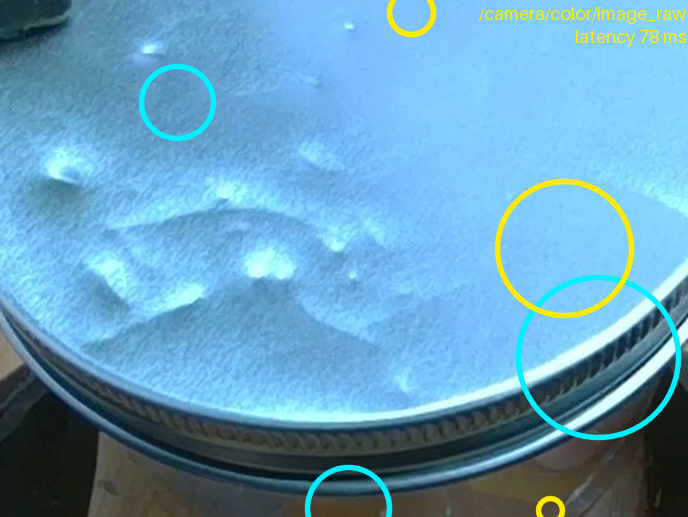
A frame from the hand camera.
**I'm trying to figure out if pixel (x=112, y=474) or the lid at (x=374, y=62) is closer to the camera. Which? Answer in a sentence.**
Weighing pixel (x=112, y=474) against the lid at (x=374, y=62) for camera distance, the nearer is the lid at (x=374, y=62).

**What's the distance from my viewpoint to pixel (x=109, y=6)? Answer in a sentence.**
From where the picture was taken, pixel (x=109, y=6) is about 10.9 cm away.

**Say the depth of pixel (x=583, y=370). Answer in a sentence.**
The range from the camera to pixel (x=583, y=370) is 8.8 cm.

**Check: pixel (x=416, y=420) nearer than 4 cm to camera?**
no

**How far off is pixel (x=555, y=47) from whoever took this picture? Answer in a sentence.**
The z-distance from the camera to pixel (x=555, y=47) is 10.1 cm.

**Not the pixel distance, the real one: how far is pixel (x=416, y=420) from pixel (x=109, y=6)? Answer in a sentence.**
In the real scene, pixel (x=416, y=420) and pixel (x=109, y=6) are separated by 5.3 cm, point to point.

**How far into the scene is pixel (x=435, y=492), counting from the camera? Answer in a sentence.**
From the viewpoint of this photo, pixel (x=435, y=492) is 10.3 cm away.

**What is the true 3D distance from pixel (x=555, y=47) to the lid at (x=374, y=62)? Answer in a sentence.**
The 3D distance between pixel (x=555, y=47) and the lid at (x=374, y=62) comes to 1.7 cm.

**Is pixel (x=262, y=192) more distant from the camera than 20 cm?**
no

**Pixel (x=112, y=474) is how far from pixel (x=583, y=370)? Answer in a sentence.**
The straight-line distance between pixel (x=583, y=370) and pixel (x=112, y=474) is 8.9 cm.

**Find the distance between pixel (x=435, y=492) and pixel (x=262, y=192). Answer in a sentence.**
Pixel (x=435, y=492) and pixel (x=262, y=192) sit about 3.3 cm from each other.

